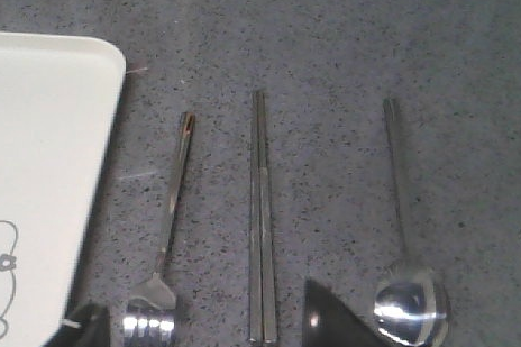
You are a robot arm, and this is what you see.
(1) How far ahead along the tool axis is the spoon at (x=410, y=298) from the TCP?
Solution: 15.1 cm along the approach axis.
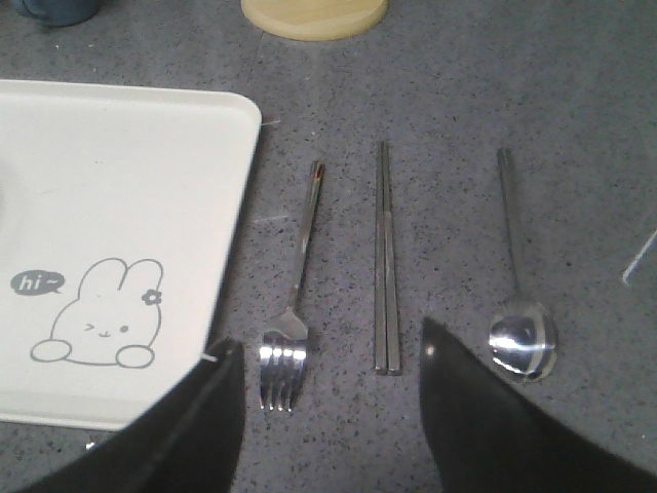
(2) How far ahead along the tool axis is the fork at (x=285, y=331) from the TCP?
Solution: 14.0 cm along the approach axis.
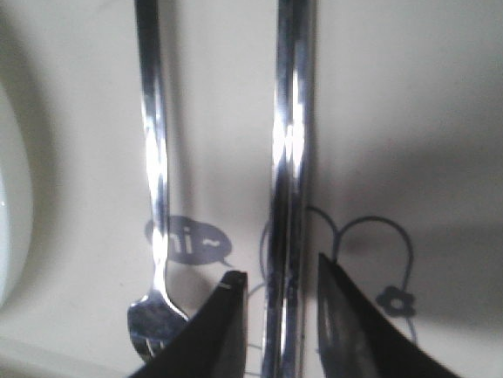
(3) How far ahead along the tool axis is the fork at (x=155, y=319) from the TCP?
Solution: 2.2 cm along the approach axis.
